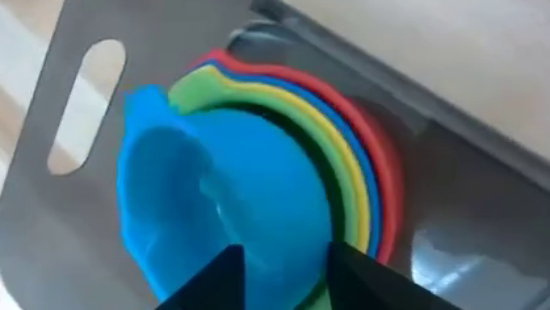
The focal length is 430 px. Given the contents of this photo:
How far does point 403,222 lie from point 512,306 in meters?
0.048

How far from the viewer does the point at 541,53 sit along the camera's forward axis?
0.150 m

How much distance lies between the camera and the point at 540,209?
0.500 feet

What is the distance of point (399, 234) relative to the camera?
6.75 inches

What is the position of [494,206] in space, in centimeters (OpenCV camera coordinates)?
(7.9, 1.9, 15.8)

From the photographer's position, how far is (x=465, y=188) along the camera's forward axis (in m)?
0.161

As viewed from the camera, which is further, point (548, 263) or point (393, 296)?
point (548, 263)

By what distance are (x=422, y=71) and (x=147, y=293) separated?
0.579 ft

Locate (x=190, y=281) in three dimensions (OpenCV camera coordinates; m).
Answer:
(-0.016, 0.024, 0.079)

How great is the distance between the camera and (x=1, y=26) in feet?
0.850

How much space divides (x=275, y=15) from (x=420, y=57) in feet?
0.206

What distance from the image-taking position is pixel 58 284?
257 mm

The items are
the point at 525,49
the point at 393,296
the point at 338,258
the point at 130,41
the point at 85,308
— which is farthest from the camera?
the point at 85,308

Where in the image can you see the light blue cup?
(217, 197)

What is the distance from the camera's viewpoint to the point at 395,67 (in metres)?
0.169

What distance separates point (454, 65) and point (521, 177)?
4.6 centimetres

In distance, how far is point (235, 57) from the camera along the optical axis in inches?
7.71

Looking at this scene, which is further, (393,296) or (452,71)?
(452,71)
